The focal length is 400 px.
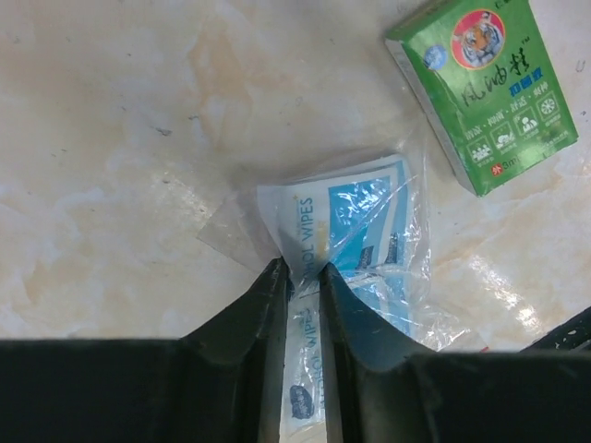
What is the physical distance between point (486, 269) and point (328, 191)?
0.079 metres

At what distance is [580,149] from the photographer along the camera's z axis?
13.9cm

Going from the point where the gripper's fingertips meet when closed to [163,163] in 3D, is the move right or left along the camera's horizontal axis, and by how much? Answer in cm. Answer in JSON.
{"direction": "left", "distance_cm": 4.8}

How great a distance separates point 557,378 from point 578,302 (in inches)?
6.77

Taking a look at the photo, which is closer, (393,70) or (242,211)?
(393,70)

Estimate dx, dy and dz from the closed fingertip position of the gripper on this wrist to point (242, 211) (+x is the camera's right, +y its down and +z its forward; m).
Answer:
(-0.022, -0.023, 0.000)

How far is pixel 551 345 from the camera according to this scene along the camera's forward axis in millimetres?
182

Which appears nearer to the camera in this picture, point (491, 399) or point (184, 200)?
point (491, 399)

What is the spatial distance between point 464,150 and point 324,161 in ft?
0.150

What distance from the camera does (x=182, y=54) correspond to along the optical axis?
0.125 meters

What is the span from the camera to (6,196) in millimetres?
146

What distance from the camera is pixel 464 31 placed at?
0.107 meters

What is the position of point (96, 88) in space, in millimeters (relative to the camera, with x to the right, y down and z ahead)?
(-65, -43, 129)

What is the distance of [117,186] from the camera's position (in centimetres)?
14.5

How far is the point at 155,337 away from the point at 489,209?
14.8 cm

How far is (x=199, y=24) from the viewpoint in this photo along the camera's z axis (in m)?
0.121

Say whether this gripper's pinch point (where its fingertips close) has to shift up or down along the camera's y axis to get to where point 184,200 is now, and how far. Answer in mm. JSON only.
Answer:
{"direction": "up", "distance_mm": 27}

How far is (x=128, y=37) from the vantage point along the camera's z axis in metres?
0.123

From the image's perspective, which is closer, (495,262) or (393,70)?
(393,70)

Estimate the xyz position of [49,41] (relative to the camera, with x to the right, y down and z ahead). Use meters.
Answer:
(-0.076, -0.056, 0.123)

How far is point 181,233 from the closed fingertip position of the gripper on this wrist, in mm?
48

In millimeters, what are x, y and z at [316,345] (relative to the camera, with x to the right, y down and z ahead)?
(8, 47, 151)

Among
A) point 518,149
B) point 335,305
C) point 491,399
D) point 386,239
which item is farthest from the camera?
point 386,239

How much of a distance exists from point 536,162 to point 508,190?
0.023m

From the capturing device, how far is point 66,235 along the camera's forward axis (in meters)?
0.153

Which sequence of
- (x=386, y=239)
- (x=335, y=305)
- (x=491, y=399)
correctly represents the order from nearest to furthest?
(x=491, y=399) → (x=335, y=305) → (x=386, y=239)

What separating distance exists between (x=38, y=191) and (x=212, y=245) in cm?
6.6
